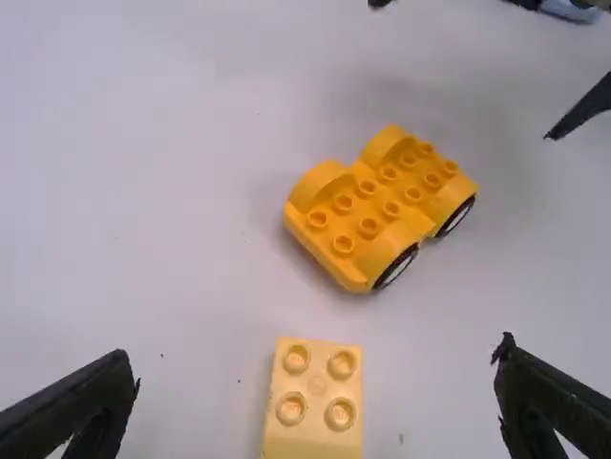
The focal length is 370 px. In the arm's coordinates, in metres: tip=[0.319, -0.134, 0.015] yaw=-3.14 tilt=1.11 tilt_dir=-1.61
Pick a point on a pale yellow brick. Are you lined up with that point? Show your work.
Pale yellow brick: pixel (315, 387)
Going straight down, the gripper lands at: (306, 401)
Error right in the picture ≈ 0.003 m
Error up in the picture ≈ 0.005 m
Picture right, in the arm's axes = (cos(yaw), sin(yaw)) = (cos(-3.14), sin(-3.14)) = (-1.000, -0.002)
Picture up, in the arm's axes = (-sin(yaw), cos(yaw)) = (0.002, -1.000)
Move = error right × picture right + error up × picture up = 0.003 × (-1.000, -0.002) + 0.005 × (0.002, -1.000) = (-0.003, -0.005) m
New position = tip + move = (0.319, -0.134) + (-0.003, -0.005) = (0.316, -0.139) m
Distance to move = √((-0.003)² + (-0.005)²) = 0.006 m
Lined up (within 0.02 m)? 0.006 < 0.02, so yes
